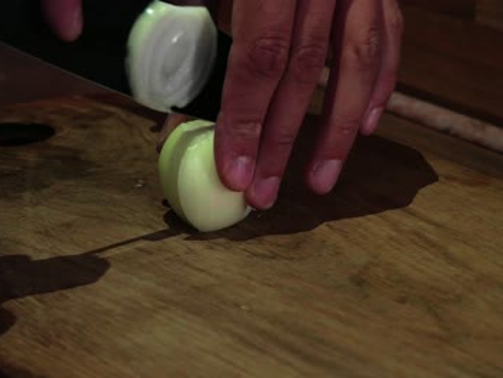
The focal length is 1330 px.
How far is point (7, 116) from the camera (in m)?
0.737
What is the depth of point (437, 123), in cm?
75.9
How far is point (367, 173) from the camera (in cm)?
70.5
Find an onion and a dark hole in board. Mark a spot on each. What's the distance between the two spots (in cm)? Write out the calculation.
Onion: pixel (197, 179), depth ≈ 63.1 cm
Dark hole in board: pixel (13, 133), depth ≈ 73.0 cm
Difference in the image plane ≈ 10.7 cm
Depth difference = 73.0 - 63.1 = 9.9 cm
Total distance = sqrt(difference in the image plane^2 + depth difference^2) = sqrt(10.7^2 + 9.9^2) = 14.6 cm
